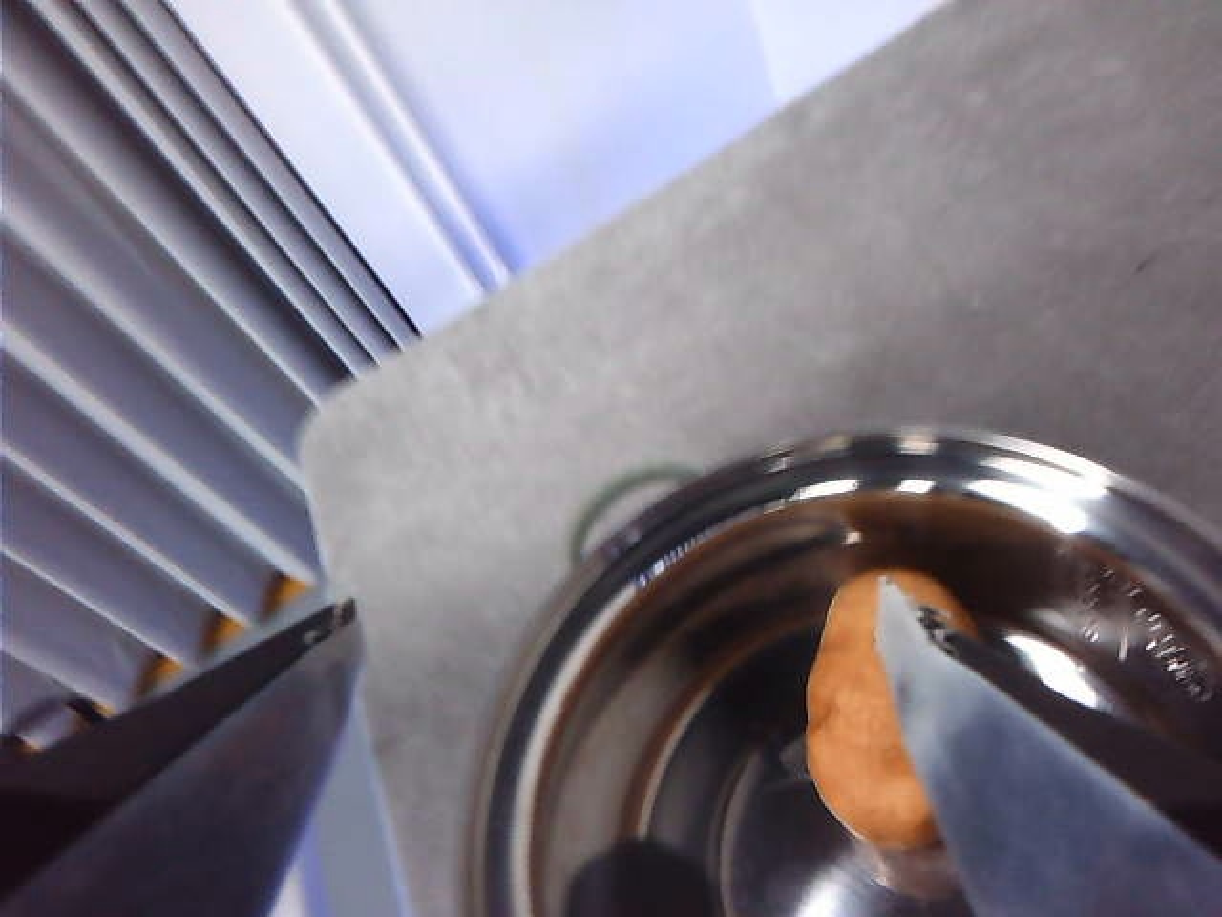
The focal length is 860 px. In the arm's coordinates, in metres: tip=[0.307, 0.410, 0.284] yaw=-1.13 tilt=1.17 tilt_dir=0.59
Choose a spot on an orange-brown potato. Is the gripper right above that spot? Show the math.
Orange-brown potato: at (860, 765)
Spot straight below the gripper: below the image
Gap right in the image ≈ 0.024 m
Gap up in the image ≈ 0.045 m
Image right, in the arm's axes = (cos(yaw), sin(yaw)) = (cos(-1.13), sin(-1.13)) = (0.427, -0.904)
Image up, in the arm's axes = (-sin(yaw), cos(yaw)) = (0.904, 0.427)
Move = gap right × image right + gap up × image up = 0.024 × (0.427, -0.904) + 0.045 × (0.904, 0.427) = (0.051, -0.002) m
Target = tip + move = (0.307, 0.410) + (0.051, -0.002) = (0.358, 0.408) m
Length of the move = √(0.051² + (-0.002)²) = 0.051 m
Lined up (within 0.02 m)? 0.051 ≥ 0.02, so no
